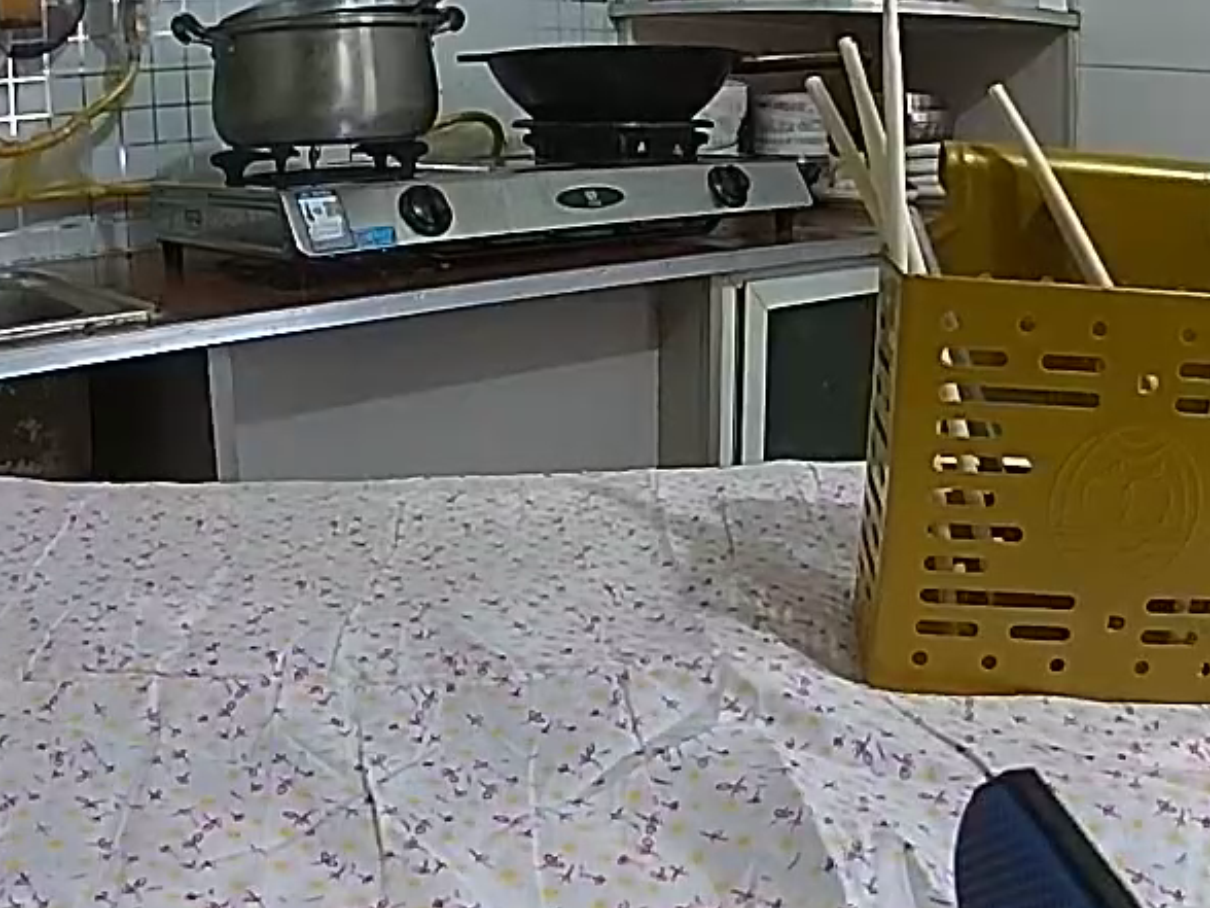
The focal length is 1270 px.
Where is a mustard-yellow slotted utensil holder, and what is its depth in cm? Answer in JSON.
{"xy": [1108, 495], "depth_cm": 34.4}
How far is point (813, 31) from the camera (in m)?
1.97
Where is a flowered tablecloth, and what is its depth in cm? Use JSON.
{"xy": [387, 773], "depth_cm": 34.0}
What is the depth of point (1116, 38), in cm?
172.1
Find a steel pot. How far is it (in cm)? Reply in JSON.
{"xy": [326, 73], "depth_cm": 125.9}
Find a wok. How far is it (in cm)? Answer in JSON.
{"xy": [603, 83], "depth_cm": 147.1}
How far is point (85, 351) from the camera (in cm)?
96.5
